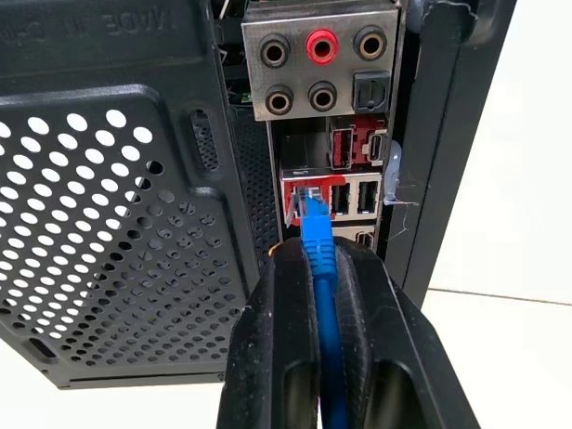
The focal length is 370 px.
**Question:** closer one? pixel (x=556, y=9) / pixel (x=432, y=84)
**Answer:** pixel (x=432, y=84)

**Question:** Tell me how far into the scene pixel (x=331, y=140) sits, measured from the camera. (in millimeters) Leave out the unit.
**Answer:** 102

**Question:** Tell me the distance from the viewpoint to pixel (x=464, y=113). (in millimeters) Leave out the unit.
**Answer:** 92

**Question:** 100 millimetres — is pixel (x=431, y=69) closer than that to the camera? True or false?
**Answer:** True

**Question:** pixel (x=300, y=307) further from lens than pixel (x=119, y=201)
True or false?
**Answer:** False

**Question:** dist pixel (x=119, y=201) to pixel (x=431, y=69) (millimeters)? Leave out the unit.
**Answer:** 91

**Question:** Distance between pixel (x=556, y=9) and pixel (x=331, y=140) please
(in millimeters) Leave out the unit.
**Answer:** 136

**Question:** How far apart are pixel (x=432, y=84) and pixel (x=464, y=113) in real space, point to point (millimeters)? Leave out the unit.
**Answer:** 12

